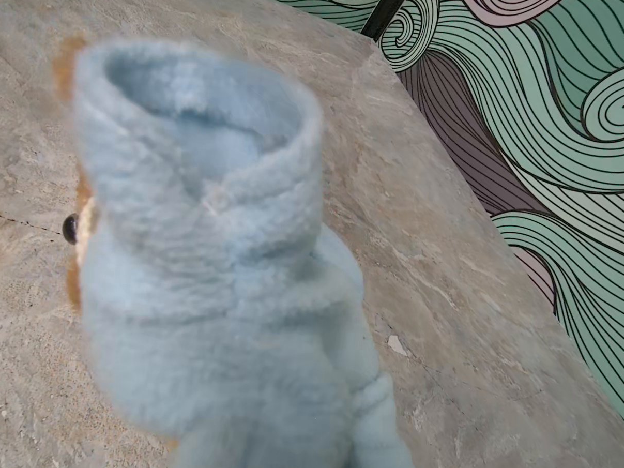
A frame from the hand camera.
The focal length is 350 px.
Question: I'd like the distance from the camera to pixel [616, 402].
Answer: It's about 49.1 cm away.

Question: does the camera sit more than 45 cm from pixel [494, 464]
Answer: no

Question: Is pixel [575, 239] more distant from the camera than 70 cm?
Answer: no

Question: Nearer to camera: pixel [291, 127], or pixel [550, 1]?
Answer: Pixel [291, 127] is nearer.

Question: Give the depth of pixel [440, 190] relative to the camera.
Answer: I'd say 52.8 cm.

Question: Could you tell me how far apart pixel [494, 464] and pixel [575, 239] really are?
Answer: Best guess: 35.5 cm.

Question: Please verify whether the lens is less than 100 cm from pixel [541, 292].
Answer: yes

Question: Compute the norm of the vector from pixel [291, 127] to pixel [550, 1].
Answer: They're about 67.0 cm apart.

